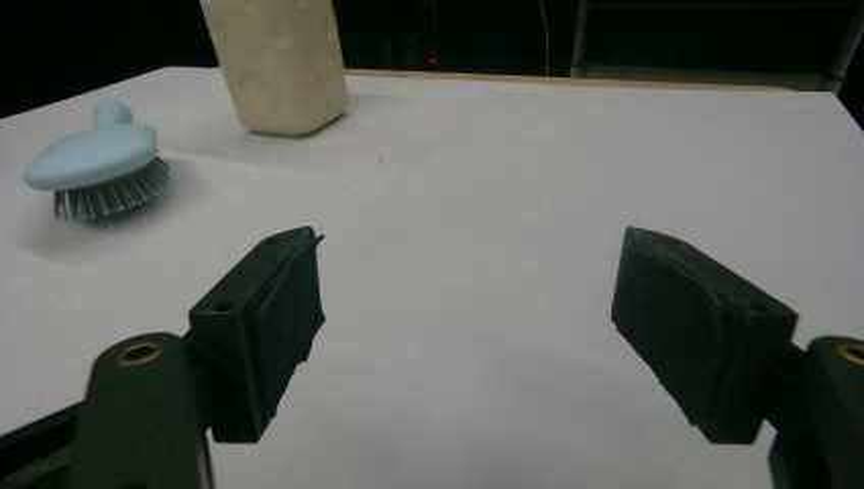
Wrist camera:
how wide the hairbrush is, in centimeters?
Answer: around 7.8 cm
